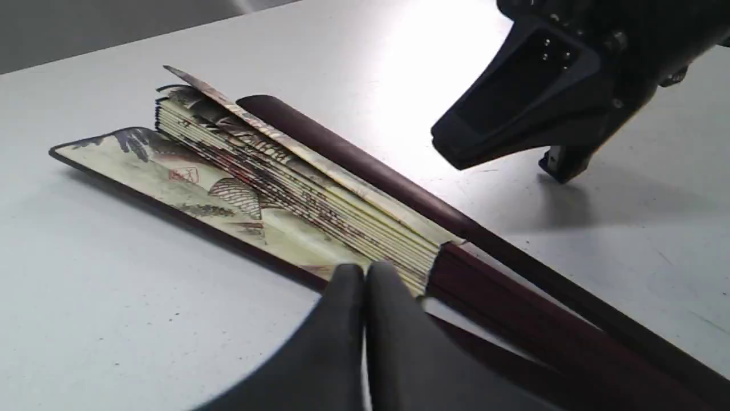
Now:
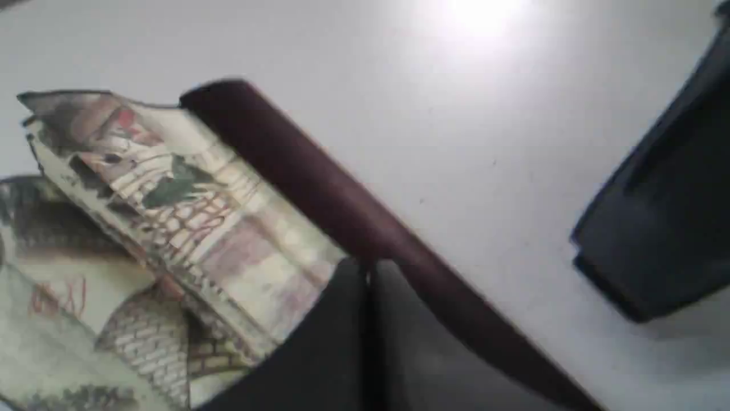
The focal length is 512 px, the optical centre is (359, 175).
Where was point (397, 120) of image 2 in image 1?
[374, 131]
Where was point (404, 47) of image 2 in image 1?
[378, 97]
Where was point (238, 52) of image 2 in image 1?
[268, 91]
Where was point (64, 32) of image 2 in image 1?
[145, 70]
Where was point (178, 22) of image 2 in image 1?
[225, 72]
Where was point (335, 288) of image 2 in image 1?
on the gripper
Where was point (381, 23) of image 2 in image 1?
[363, 84]
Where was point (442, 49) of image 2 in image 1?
[403, 100]
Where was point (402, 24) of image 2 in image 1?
[377, 86]
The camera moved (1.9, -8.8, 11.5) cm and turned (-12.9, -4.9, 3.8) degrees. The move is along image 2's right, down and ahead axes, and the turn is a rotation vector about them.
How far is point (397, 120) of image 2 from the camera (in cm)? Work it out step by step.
Match in image 1: (374, 131)
Lens distortion: small
Corrected for the turn = (374, 131) rotated by (12.9, 4.9, -3.8) degrees = (413, 7)
Parallax in y = 7 − 120 = -113 px
Pixels from centre = 7 − 175 = -168 px
Depth = (focal length × move down − pixels from centre × move ahead) ÷ parallax = (512 × (-8.8) − (-168) × 11.5) ÷ (-113) = (-4505.6 − (-1932)) ÷ (-113) = -2573.6 ÷ (-113) = 22.8 cm
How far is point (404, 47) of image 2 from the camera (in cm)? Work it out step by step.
Match in image 1: (378, 97)
Lens distortion: small
Corrected for the turn = (378, 97) rotated by (12.9, 4.9, -3.8) degrees = (415, -31)
Parallax in y = -31 − 47 = -78 px
Pixels from centre = -31 − 175 = -206 px
Depth = (focal length × move down − pixels from centre × move ahead) ÷ parallax = (512 × (-8.8) − (-206) × 11.5) ÷ (-78) = (-4505.6 − (-2369)) ÷ (-78) = -2136.6 ÷ (-78) = 27.4 cm
